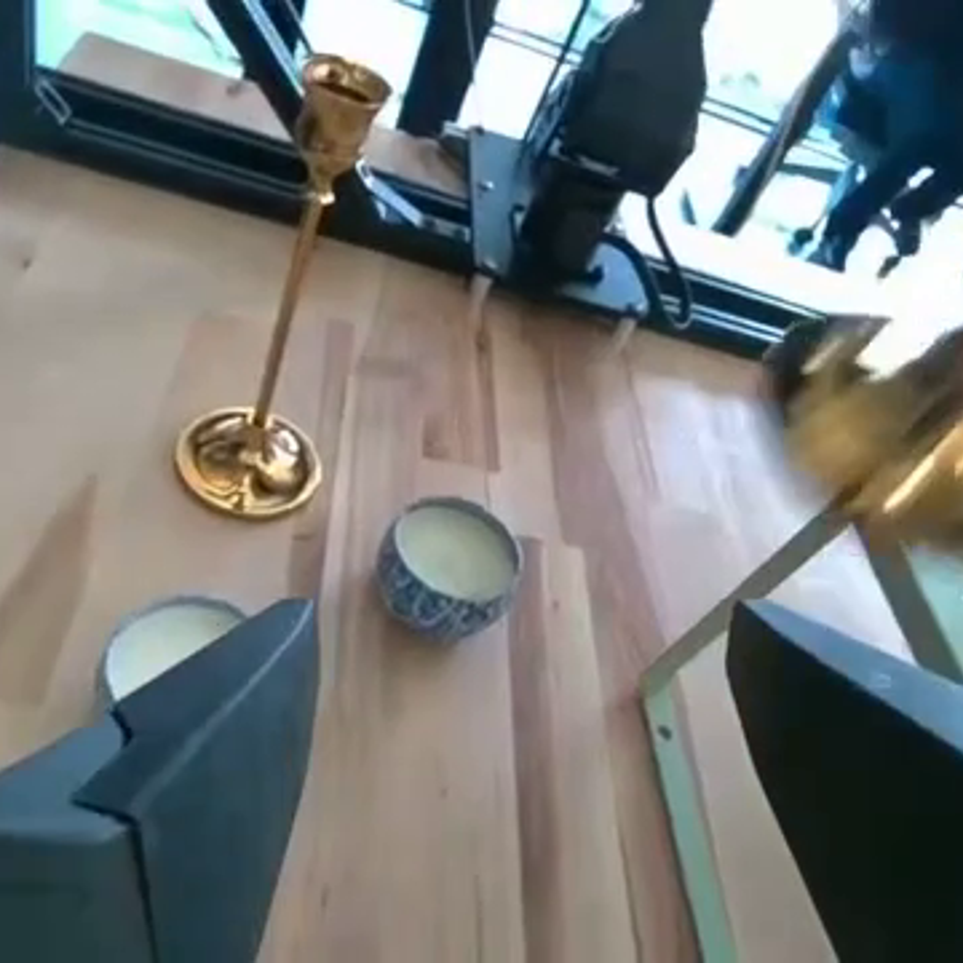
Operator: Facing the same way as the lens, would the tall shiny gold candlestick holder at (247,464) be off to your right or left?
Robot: Left
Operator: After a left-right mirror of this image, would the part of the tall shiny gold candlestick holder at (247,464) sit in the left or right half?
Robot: Right
